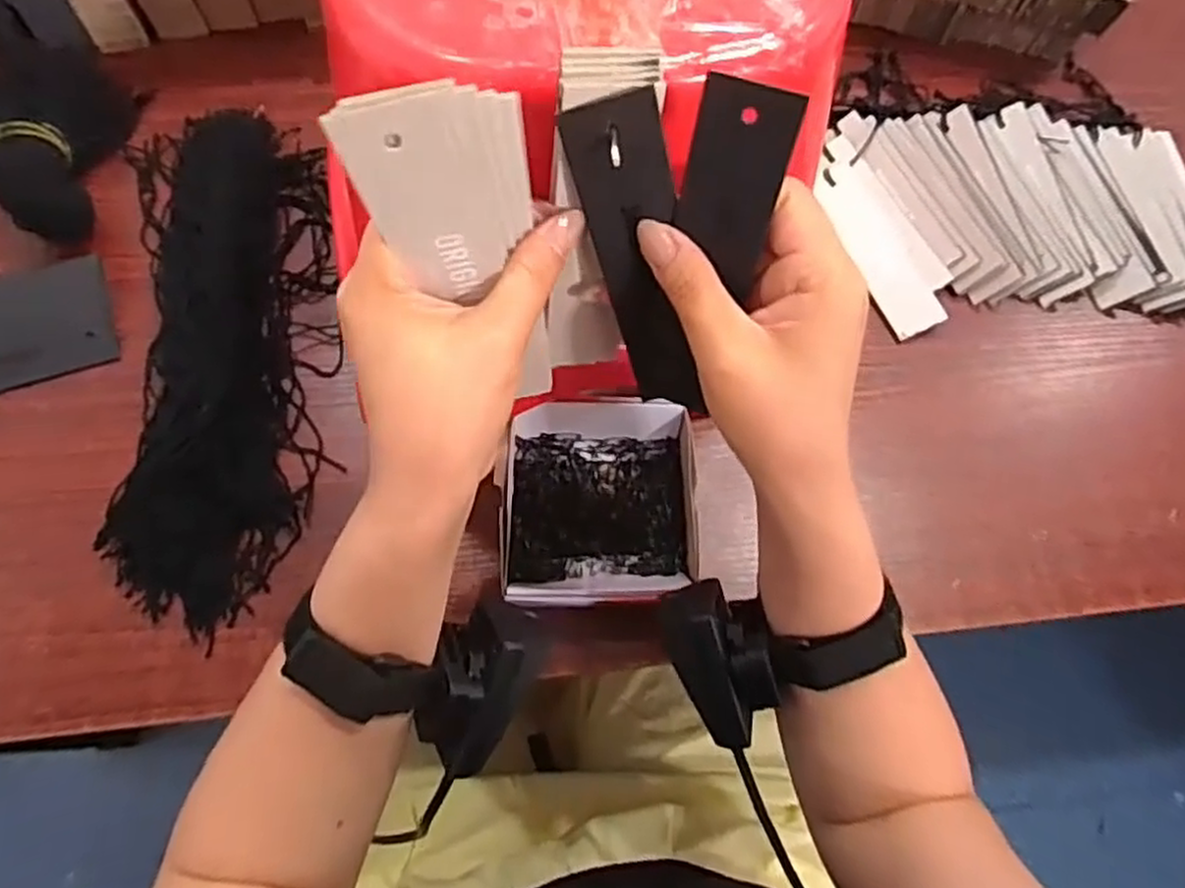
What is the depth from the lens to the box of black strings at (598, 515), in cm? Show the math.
Edge pixels: (597, 400), (597, 604)
Real span parallel to the image plane ≈ 11.0 cm
Span in pixels = 604 − 400 = 204 px
Focal length ≈ 750 px
Distance from the camera = focal length × real span ÷ span in pixels = 750 × 11.0 ÷ 204 = 40.4 cm
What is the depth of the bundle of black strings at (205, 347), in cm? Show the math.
Edge pixels: (253, 110), (209, 653)
Real span parallel to the image plane ≈ 30.6 cm
Span in pixels = √((253 − 209)² + (653 − 110)²) = 545 px
Distance from the camera = focal length × real span ÷ span in pixels = 750 × 30.6 ÷ 545 = 42.1 cm
